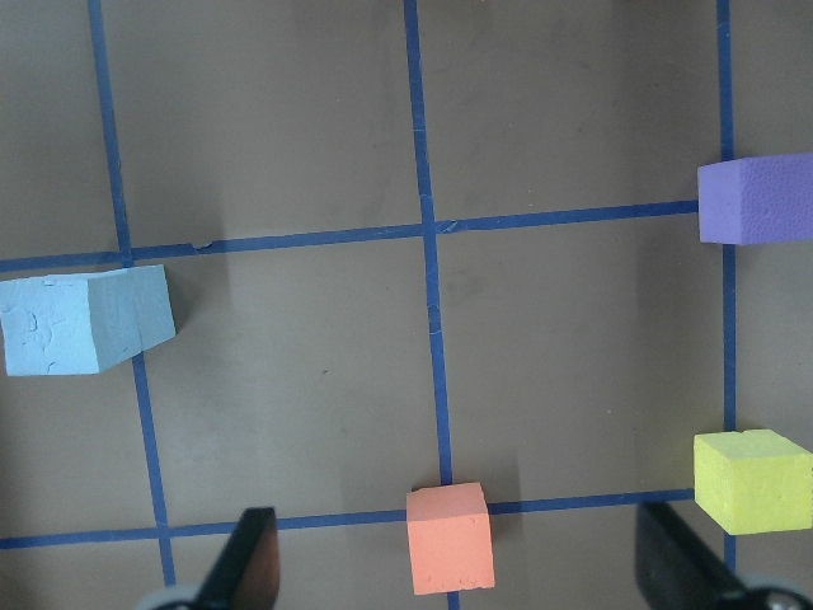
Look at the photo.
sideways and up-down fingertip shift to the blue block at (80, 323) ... left by 215 mm / up by 24 mm
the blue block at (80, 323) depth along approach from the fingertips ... 206 mm
